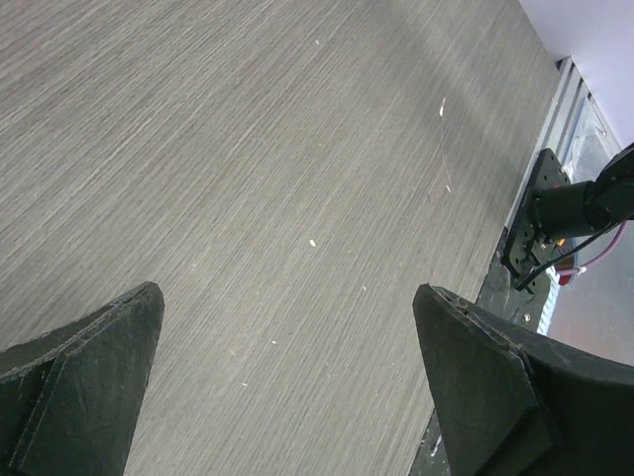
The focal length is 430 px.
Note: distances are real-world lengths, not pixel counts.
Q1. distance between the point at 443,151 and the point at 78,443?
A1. Approximately 43 cm.

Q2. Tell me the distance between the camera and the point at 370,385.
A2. Approximately 35 cm.

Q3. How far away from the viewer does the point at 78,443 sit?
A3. Approximately 9 cm.

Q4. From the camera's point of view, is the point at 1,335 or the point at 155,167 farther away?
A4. The point at 155,167.

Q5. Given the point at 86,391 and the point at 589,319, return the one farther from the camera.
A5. The point at 589,319.

